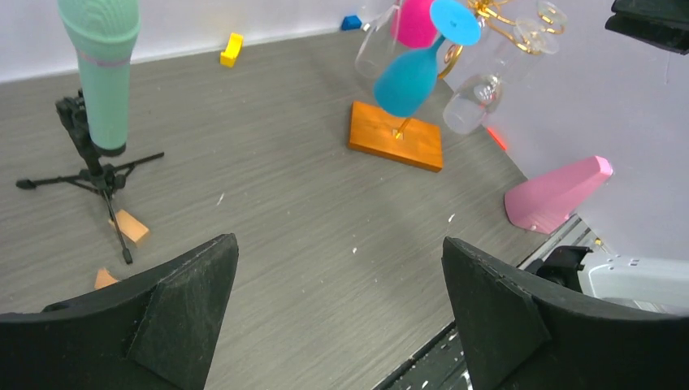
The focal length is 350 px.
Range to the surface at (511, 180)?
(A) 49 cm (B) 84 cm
B
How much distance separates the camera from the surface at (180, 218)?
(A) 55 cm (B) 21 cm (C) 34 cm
A
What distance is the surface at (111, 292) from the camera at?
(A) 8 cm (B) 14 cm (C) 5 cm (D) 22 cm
A
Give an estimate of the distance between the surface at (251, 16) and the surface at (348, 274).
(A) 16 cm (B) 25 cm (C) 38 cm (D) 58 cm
D
